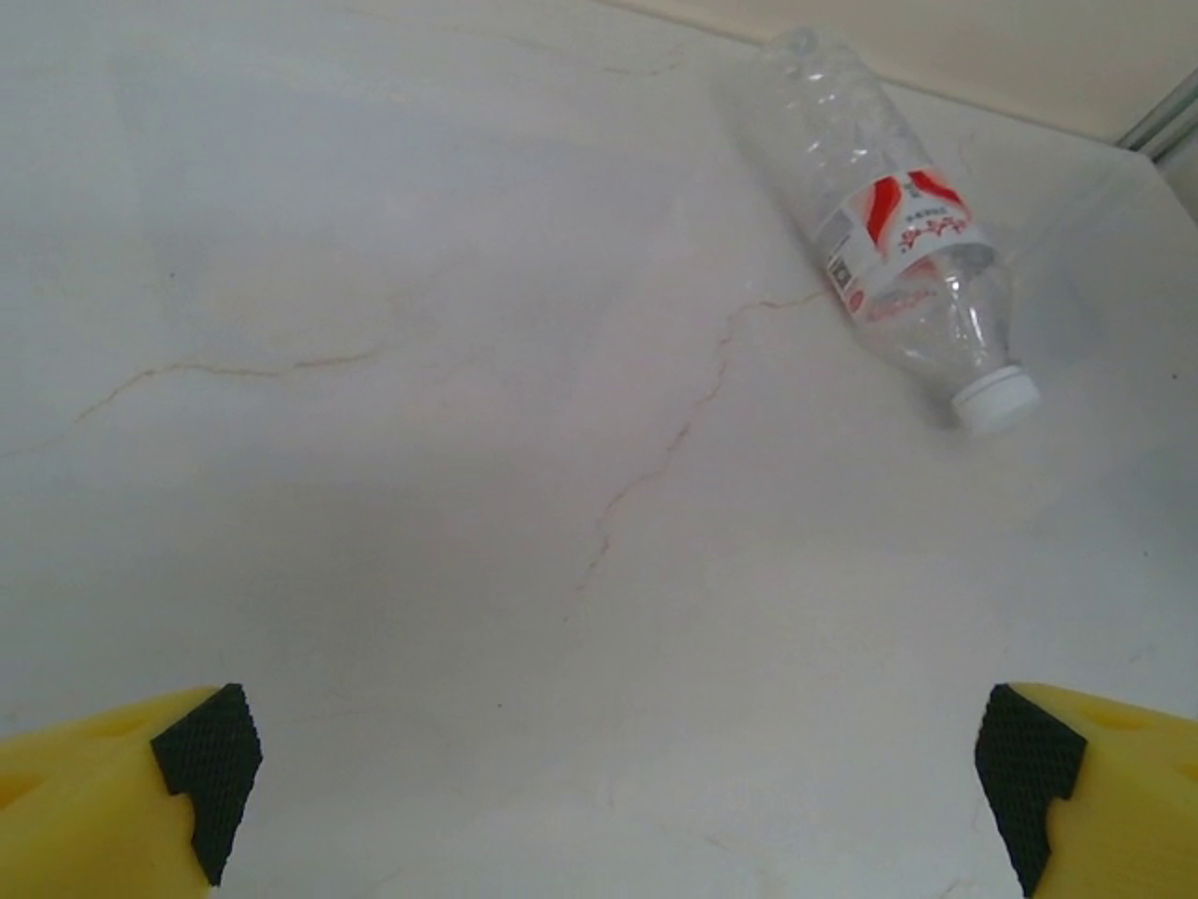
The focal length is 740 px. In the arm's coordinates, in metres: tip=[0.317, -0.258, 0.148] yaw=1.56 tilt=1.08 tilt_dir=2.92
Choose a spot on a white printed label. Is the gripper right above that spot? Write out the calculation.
White printed label: at (905, 216)
Where the gripper would land: (433, 836)
Gap right in the picture ≈ 0.163 m
Gap up in the picture ≈ 0.242 m
Picture right, in the arm's axes = (cos(yaw), sin(yaw)) = (cos(1.56), sin(1.56)) = (0.011, 1.000)
Picture up, in the arm's axes = (-sin(yaw), cos(yaw)) = (-1.000, 0.011)
Move = gap right × picture right + gap up × picture up = 0.163 × (0.011, 1.000) + 0.242 × (-1.000, 0.011) = (-0.240, 0.166) m
New position = tip + move = (0.317, -0.258) + (-0.240, 0.166) = (0.077, -0.092) m
Distance to move = √((-0.240)² + 0.166²) = 0.292 m
Lined up (within 0.02 m)? 0.292 ≥ 0.02, so no
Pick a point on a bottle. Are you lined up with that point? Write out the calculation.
Bottle: at (921, 281)
Where the gripper would land: (433, 836)
Gap right in the picture ≈ 0.175 m
Gap up in the picture ≈ 0.216 m
Picture right, in the arm's axes = (cos(yaw), sin(yaw)) = (cos(1.56), sin(1.56)) = (0.011, 1.000)
Picture up, in the arm's axes = (-sin(yaw), cos(yaw)) = (-1.000, 0.011)
Move = gap right × picture right + gap up × picture up = 0.175 × (0.011, 1.000) + 0.216 × (-1.000, 0.011) = (-0.214, 0.177) m
New position = tip + move = (0.317, -0.258) + (-0.214, 0.177) = (0.103, -0.081) m
Distance to move = √((-0.214)² + 0.177²) = 0.278 m
Lined up (within 0.02 m)? 0.278 ≥ 0.02, so no
